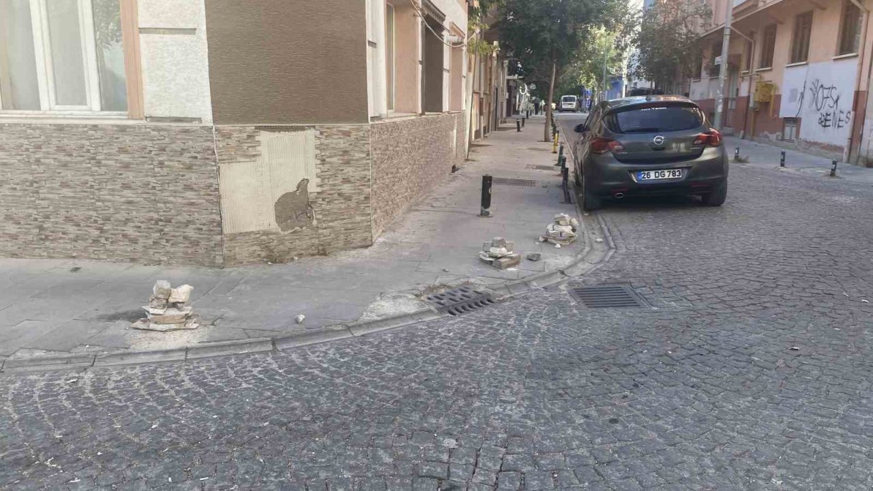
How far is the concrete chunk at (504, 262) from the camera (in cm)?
725.8
